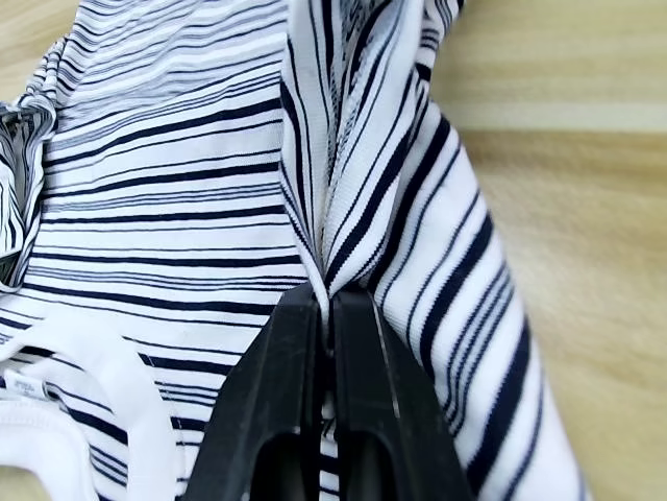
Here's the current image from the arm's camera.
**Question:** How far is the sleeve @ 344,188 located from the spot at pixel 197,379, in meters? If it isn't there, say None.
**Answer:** Around 0.080m.

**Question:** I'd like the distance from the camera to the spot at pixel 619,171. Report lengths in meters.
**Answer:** Around 0.078m.

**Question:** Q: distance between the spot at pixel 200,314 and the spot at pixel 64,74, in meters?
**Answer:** Around 0.225m.

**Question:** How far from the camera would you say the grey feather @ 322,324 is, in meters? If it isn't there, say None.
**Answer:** None

